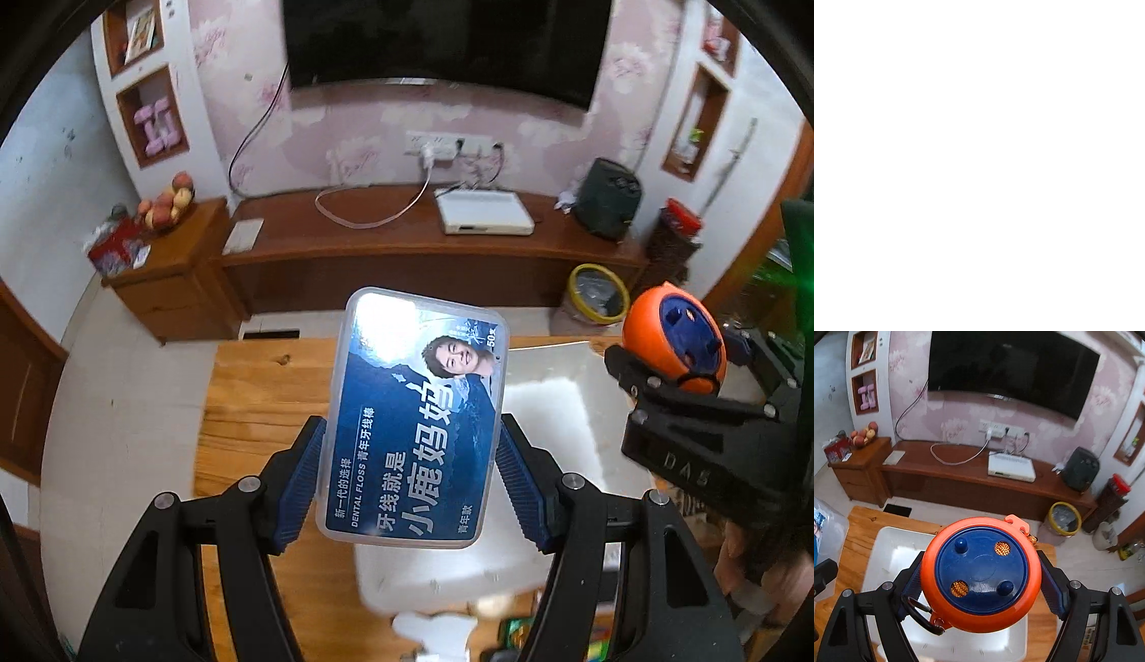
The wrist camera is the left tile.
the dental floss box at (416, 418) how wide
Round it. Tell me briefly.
Approximately 2 inches.
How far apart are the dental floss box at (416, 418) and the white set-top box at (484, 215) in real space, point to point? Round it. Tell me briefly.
~41 inches
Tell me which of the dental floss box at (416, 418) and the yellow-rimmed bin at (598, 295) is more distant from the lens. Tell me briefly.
The yellow-rimmed bin is the farther one.
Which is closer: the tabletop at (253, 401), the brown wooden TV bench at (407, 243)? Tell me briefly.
That's the tabletop.
